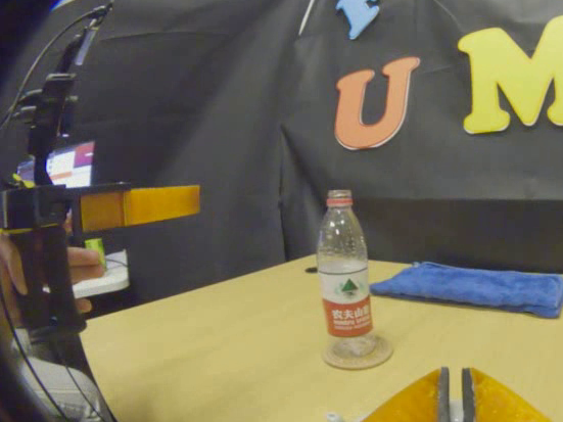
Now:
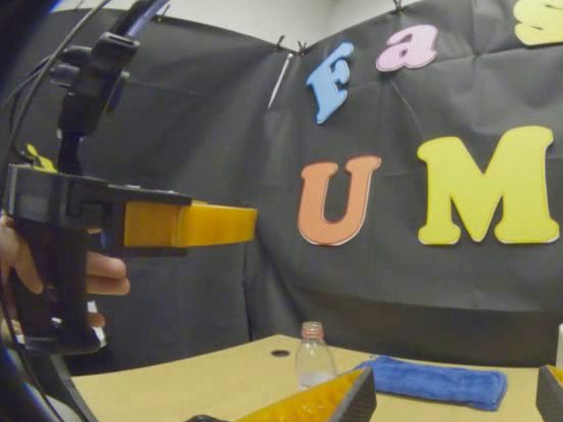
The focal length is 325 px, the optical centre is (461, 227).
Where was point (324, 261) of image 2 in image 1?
[363, 165]
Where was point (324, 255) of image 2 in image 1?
[363, 160]
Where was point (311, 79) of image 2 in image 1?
[340, 3]
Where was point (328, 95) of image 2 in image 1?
[359, 13]
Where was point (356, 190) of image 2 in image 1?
[394, 91]
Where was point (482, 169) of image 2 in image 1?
[529, 54]
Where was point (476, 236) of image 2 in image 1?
[527, 120]
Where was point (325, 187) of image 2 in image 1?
[362, 93]
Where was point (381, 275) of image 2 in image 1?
[425, 174]
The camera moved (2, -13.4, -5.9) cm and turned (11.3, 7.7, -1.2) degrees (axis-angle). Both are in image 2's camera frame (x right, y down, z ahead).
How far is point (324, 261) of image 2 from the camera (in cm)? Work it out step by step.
In image 1: (363, 165)
Lens distortion: too large to triangulate
Depth by eye ≈ 85.6 cm
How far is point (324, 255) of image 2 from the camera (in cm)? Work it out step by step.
In image 1: (363, 160)
Lens distortion: too large to triangulate
Depth by eye ≈ 85.9 cm
